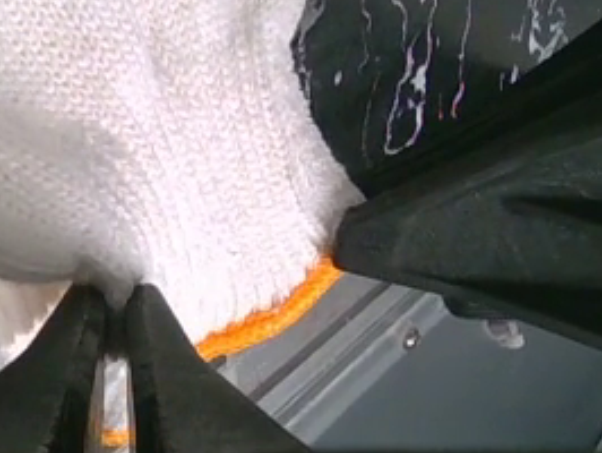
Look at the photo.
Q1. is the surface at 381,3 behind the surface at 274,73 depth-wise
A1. Yes.

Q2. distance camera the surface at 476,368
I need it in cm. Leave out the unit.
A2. 48.5

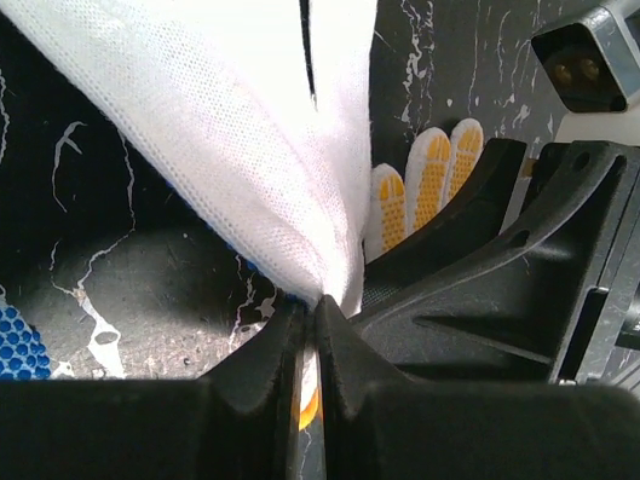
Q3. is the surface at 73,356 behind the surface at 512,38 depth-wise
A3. No.

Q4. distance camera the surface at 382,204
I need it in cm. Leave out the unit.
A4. 22.6

